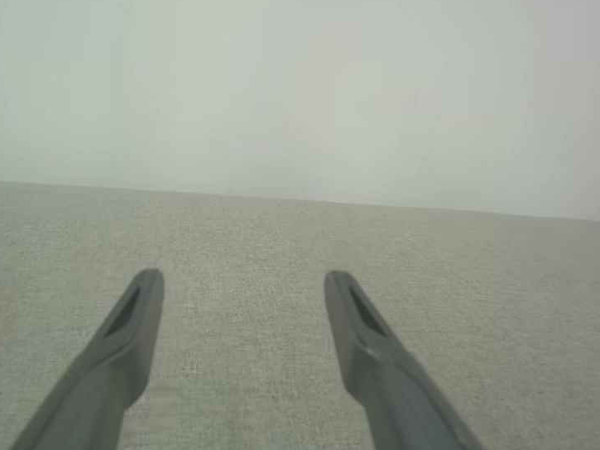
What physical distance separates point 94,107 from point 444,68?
472 millimetres

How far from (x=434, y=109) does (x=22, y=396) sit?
2.034ft

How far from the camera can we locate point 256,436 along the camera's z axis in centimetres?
16.7

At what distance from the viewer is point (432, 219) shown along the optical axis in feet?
1.46

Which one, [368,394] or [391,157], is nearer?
[368,394]

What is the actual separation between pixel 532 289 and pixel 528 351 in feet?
0.28

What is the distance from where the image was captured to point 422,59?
590mm

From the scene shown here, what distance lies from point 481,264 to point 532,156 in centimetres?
44.8

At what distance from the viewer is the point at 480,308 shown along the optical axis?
0.30 metres

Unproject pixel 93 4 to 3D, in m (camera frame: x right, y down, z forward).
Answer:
(-0.234, -0.254, 0.443)

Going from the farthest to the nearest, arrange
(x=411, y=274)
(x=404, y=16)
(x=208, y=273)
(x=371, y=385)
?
(x=404, y=16), (x=411, y=274), (x=208, y=273), (x=371, y=385)

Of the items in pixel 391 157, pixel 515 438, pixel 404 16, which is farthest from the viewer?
pixel 391 157

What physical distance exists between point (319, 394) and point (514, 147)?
0.64 meters

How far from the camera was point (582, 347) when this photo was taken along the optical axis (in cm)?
28.2

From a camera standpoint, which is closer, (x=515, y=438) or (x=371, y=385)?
(x=371, y=385)

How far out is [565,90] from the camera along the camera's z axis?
2.229 feet

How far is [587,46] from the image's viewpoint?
654mm

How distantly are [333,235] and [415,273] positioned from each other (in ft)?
0.24

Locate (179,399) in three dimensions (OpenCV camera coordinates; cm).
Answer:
(-5.6, 8.2, 17.2)

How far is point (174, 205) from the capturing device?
351mm

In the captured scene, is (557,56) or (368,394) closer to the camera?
(368,394)

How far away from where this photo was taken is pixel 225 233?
0.32 meters

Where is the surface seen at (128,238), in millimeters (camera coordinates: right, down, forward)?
(-127, 9, 281)
